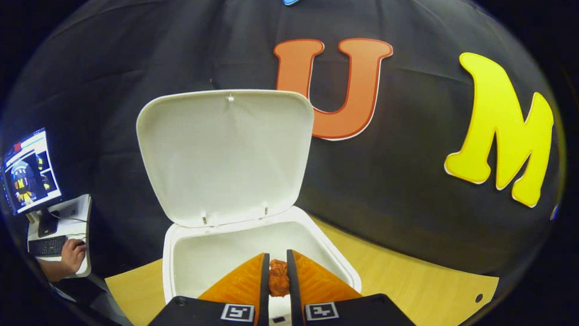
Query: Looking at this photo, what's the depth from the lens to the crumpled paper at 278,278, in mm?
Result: 101 mm, roughly.
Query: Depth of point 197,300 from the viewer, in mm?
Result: Close to 60 mm.
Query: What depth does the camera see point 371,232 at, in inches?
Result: Roughly 19.0 in from the viewpoint.
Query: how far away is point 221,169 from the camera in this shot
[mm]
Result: Roughly 210 mm from the viewpoint.
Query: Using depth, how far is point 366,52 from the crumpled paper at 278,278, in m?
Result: My estimate is 0.493 m.
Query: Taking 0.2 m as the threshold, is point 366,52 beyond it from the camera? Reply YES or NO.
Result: YES
